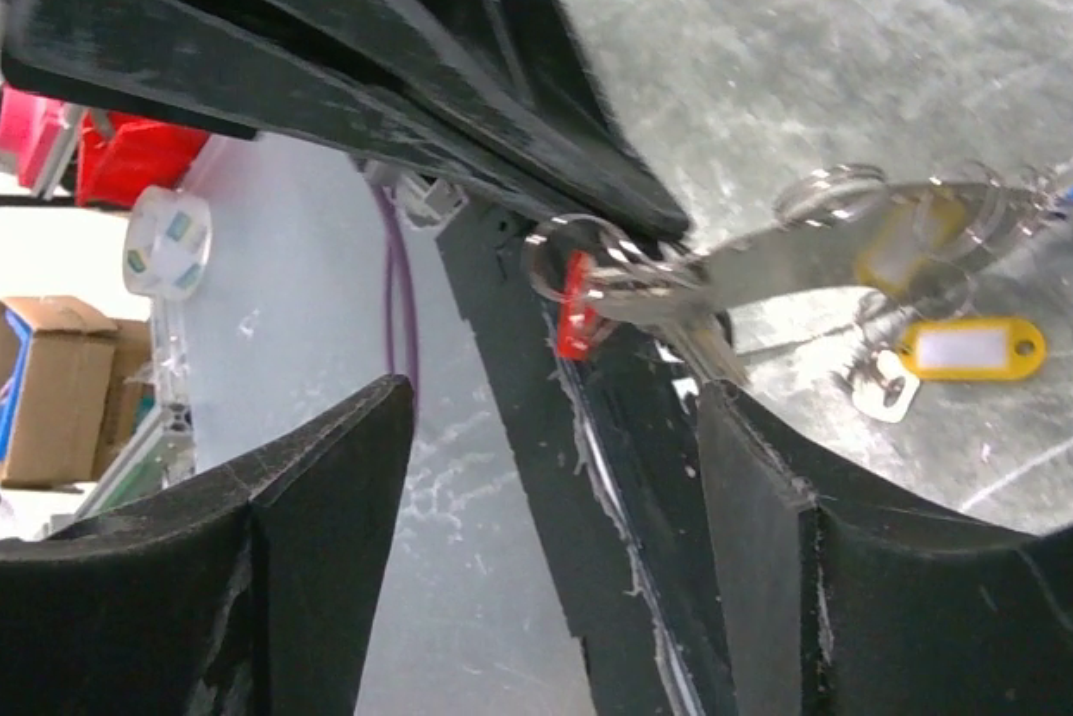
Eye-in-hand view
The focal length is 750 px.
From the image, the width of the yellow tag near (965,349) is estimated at 21 millimeters.
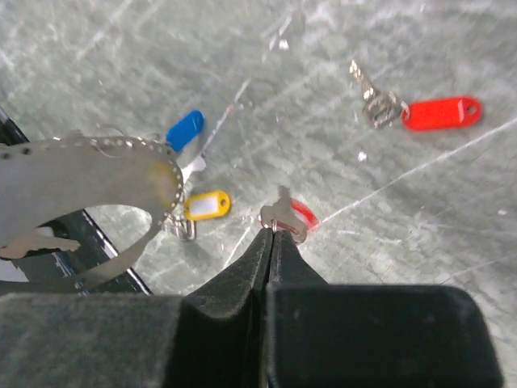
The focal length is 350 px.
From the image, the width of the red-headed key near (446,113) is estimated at 20 millimeters.
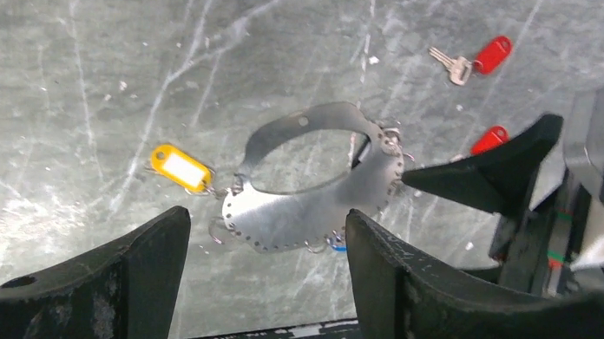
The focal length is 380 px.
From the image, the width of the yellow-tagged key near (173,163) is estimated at 23 millimeters.
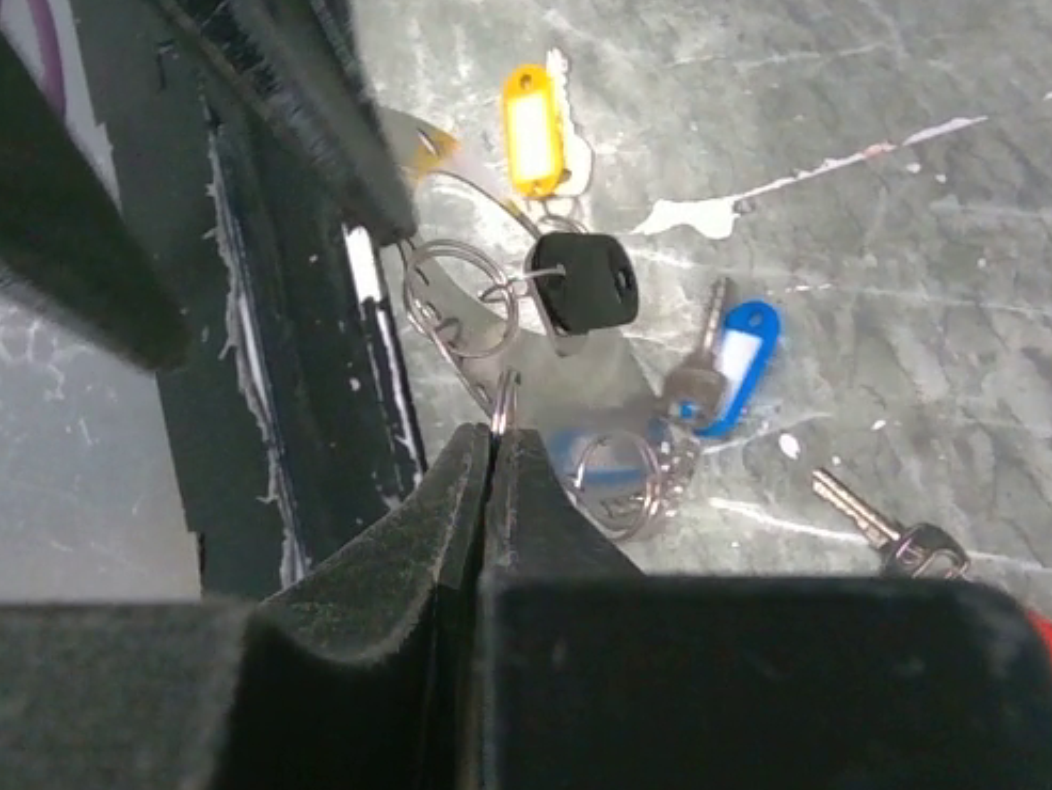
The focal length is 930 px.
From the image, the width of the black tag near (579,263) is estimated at 35 millimeters.
